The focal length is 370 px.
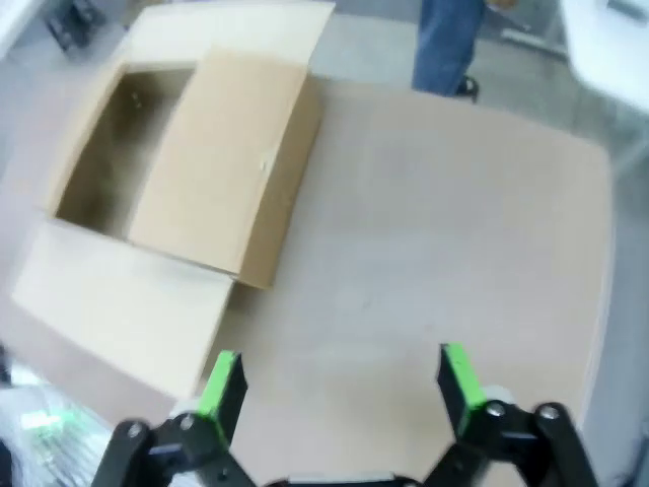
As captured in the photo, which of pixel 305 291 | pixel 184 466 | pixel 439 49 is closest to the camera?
pixel 184 466

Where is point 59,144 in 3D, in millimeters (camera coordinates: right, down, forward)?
(-562, -227, 608)

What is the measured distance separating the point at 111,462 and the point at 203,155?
0.337m

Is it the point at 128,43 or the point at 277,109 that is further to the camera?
the point at 128,43

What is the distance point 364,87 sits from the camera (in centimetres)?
48.4

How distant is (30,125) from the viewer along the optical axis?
66.3 centimetres

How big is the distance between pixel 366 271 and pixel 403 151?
0.161 meters

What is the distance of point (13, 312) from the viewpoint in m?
0.554

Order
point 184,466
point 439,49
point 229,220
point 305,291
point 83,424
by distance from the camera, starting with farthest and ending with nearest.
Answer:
1. point 439,49
2. point 83,424
3. point 305,291
4. point 229,220
5. point 184,466

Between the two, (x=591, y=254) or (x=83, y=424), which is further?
(x=83, y=424)

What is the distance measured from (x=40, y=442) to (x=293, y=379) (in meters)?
0.676

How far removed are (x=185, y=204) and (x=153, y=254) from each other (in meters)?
0.074

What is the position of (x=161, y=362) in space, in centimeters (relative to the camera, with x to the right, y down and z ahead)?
(-16.4, 11.1, 33.2)

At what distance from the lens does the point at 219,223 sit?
0.351 m

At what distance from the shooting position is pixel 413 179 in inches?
17.31

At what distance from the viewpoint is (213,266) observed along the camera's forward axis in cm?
34.4

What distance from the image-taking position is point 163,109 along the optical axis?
0.548m

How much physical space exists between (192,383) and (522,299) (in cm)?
36.6

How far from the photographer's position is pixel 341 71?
150.5cm

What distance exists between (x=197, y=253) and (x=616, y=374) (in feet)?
4.464

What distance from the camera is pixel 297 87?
38.0 centimetres

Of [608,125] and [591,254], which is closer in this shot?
[591,254]

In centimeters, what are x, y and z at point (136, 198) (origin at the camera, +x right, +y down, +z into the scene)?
(-29.5, -8.4, 51.9)
